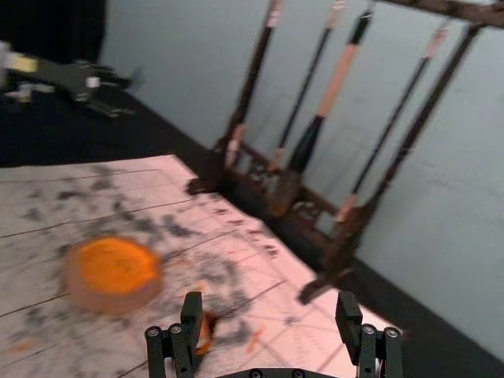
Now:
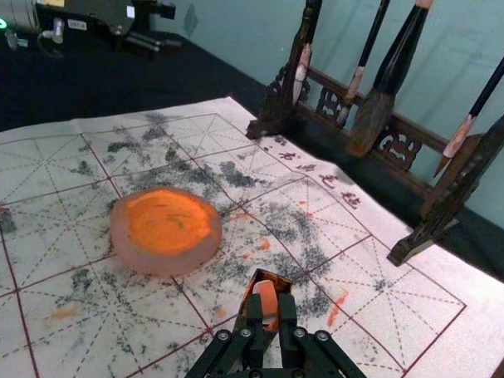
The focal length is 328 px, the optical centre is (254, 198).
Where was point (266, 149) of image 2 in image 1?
[202, 204]
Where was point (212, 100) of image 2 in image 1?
[157, 156]
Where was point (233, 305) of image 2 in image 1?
hidden
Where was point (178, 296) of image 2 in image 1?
[124, 330]
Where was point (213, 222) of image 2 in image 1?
[156, 267]
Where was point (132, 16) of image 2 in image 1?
[93, 86]
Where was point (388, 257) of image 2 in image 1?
[297, 298]
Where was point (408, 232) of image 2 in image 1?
[313, 278]
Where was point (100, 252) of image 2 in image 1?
[51, 293]
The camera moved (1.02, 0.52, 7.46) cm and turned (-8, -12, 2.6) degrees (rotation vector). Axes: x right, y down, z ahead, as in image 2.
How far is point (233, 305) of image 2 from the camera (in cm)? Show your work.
Same point in image 1: hidden, so can't triangulate
Estimated depth ≈ 24.7 cm
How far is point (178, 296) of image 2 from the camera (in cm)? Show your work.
Same point in image 1: (124, 330)
Lens distortion: small
With the camera's turn undone = (124, 330) rotated by (8, 12, -2.6) degrees = (207, 277)
Shift in x = 207 - 178 = 29 px
Pixels from centre = 207 - 254 = -47 px
Depth = (focal length × move right - pixels from centre × move ahead) / shift = (328 × 1.02 - (-47) × 7.46) / 29 = (334.56 - (-350.62)) / 29 = 685.18 / 29 = 23.6 cm
